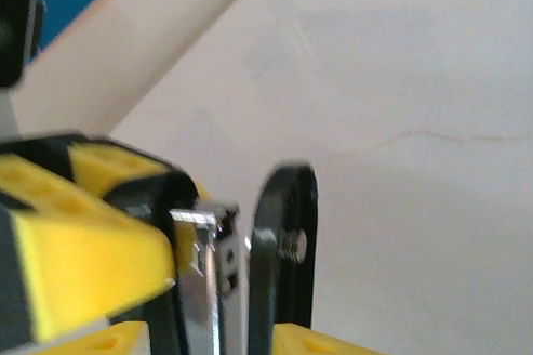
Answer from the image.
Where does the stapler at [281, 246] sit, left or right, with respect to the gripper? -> It's right for the stapler at [281, 246].
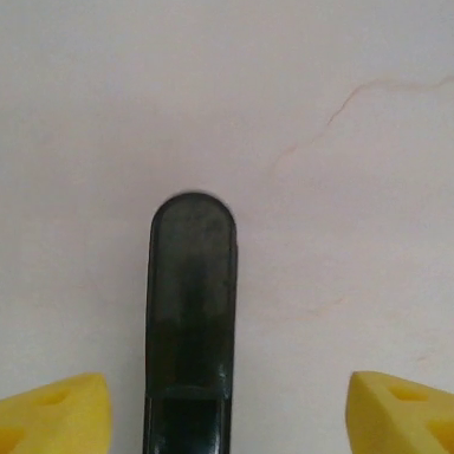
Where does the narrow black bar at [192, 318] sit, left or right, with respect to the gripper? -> It's left for the narrow black bar at [192, 318].
